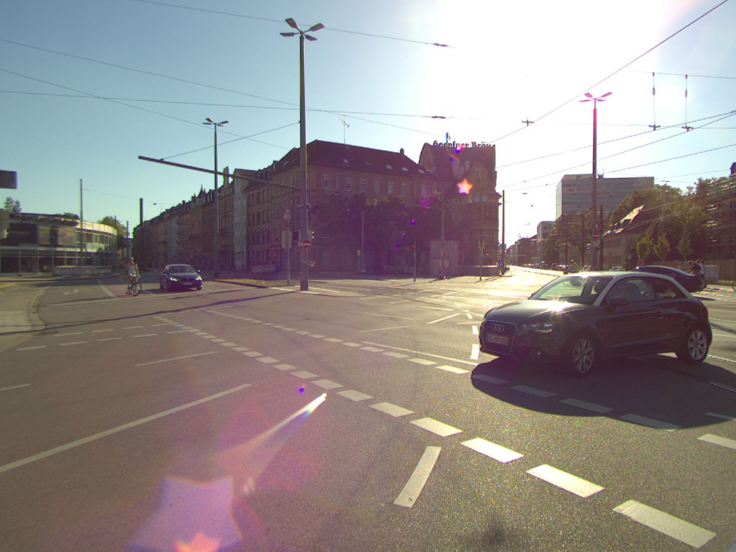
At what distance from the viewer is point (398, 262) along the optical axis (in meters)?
79.4

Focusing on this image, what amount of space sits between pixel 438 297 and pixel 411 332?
10.5m

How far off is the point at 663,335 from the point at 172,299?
18.6 meters

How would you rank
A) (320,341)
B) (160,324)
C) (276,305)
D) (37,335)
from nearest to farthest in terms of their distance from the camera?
(320,341) < (37,335) < (160,324) < (276,305)

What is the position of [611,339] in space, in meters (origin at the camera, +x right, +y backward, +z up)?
(3.43, -6.87, -0.85)

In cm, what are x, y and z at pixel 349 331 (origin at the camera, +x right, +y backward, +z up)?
(-39, -1078, -117)

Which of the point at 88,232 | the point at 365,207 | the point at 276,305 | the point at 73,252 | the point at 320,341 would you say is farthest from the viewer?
the point at 88,232

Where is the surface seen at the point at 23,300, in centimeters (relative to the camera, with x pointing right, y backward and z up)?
(-1419, -2064, -97)

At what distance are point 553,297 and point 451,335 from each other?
3.19 meters

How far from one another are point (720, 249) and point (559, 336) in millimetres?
71889

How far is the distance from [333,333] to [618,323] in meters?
5.71

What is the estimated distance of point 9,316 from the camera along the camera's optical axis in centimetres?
1531

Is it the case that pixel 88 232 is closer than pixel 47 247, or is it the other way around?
pixel 47 247

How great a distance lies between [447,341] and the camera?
922cm

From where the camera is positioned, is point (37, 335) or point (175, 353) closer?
point (175, 353)

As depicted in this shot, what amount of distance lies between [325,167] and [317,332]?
208 feet

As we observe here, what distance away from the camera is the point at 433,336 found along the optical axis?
9.92 metres

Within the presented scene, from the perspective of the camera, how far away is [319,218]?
67.3m

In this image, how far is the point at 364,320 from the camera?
12745 millimetres

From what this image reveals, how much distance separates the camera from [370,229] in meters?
65.7

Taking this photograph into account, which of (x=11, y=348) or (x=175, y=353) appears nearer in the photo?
(x=175, y=353)

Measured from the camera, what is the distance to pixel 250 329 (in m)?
11.5

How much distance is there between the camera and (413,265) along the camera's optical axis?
75.8 m
